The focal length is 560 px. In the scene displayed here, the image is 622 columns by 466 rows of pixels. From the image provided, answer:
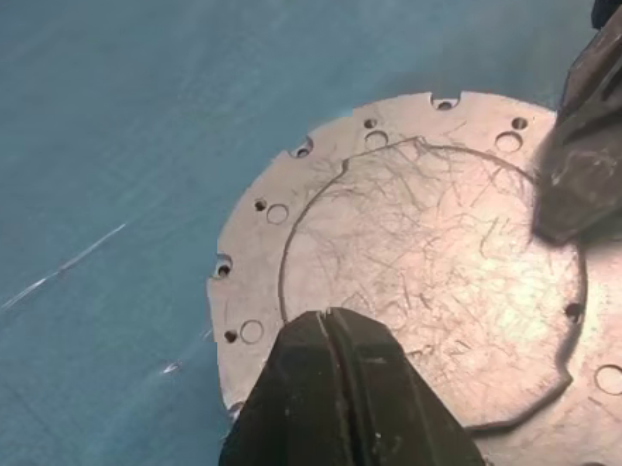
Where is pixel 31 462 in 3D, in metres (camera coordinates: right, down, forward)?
(-0.076, 0.063, 0.140)

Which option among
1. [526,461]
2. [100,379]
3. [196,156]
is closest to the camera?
[526,461]

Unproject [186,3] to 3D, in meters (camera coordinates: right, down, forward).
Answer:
(-0.063, -0.116, 0.285)

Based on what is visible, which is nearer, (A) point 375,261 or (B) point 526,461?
(B) point 526,461

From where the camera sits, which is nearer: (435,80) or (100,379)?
(100,379)

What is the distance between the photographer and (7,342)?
6.57 inches

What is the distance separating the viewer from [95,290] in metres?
0.17

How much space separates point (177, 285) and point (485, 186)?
0.317 feet

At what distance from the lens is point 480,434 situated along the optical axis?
10.0 cm

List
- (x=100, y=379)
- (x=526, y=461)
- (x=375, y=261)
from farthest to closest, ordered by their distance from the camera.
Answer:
(x=100, y=379) > (x=375, y=261) > (x=526, y=461)

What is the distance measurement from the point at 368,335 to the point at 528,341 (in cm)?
3.7

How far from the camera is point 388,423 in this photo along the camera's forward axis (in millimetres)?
66

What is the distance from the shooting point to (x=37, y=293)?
7.01 inches

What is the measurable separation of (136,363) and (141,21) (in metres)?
0.20

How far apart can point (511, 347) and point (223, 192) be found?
118mm

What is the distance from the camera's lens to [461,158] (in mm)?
129

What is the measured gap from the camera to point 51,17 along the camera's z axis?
30.2 centimetres

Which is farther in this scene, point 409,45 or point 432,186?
point 409,45

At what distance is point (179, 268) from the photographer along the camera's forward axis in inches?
6.95

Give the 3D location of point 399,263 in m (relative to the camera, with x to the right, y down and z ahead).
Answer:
(0.019, 0.007, 0.120)

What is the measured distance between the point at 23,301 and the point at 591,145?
0.17 meters

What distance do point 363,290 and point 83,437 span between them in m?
0.09

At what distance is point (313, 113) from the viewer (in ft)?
0.71
